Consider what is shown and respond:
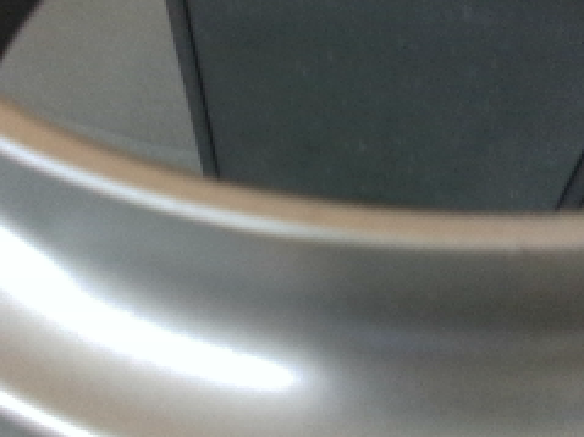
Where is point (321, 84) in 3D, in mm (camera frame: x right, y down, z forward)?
(8, -37, 203)

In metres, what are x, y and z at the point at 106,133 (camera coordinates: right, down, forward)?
(-0.107, -0.049, 0.431)

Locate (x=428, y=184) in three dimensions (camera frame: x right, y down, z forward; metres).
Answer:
(0.043, -0.011, 0.231)

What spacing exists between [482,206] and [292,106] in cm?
7.1

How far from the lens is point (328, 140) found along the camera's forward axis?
0.22 meters

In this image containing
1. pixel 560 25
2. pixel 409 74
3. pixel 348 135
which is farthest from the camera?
pixel 348 135

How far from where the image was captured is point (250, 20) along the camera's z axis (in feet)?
0.62

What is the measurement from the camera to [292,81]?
20.4cm

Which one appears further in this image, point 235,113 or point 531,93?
point 235,113

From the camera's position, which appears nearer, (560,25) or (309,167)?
(560,25)

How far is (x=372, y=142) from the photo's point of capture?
21.9 cm

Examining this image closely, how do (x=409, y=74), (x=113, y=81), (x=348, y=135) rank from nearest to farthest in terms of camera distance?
(x=409, y=74) → (x=348, y=135) → (x=113, y=81)

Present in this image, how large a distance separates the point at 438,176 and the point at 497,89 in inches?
1.61

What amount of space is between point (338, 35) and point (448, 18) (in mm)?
28

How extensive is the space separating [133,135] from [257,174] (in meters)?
0.21

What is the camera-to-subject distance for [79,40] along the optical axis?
467 millimetres

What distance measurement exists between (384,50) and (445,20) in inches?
0.70

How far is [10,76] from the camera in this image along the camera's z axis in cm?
44.6

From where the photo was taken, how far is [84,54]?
1.513ft

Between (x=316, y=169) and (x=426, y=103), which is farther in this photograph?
(x=316, y=169)

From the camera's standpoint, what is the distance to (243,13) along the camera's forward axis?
0.19 metres

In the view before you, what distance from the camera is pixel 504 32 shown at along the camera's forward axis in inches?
6.99

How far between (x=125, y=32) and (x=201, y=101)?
28.4 cm
